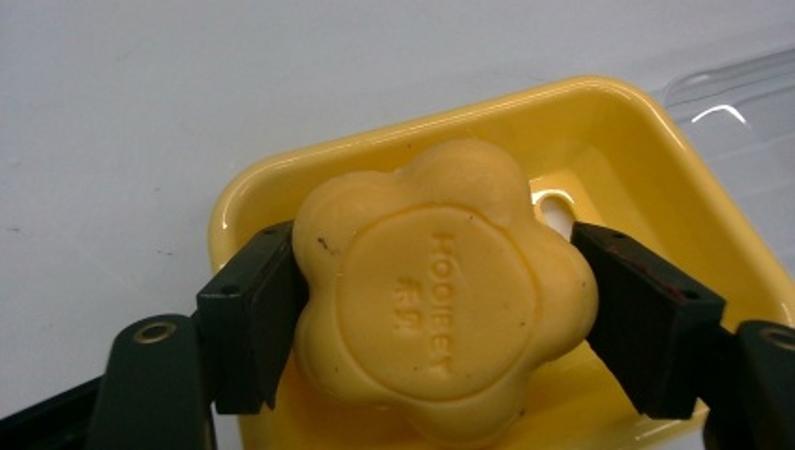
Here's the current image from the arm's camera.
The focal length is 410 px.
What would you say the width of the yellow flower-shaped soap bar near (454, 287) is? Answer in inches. 2.0 in
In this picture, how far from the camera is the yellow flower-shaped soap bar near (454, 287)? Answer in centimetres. 7.0 cm
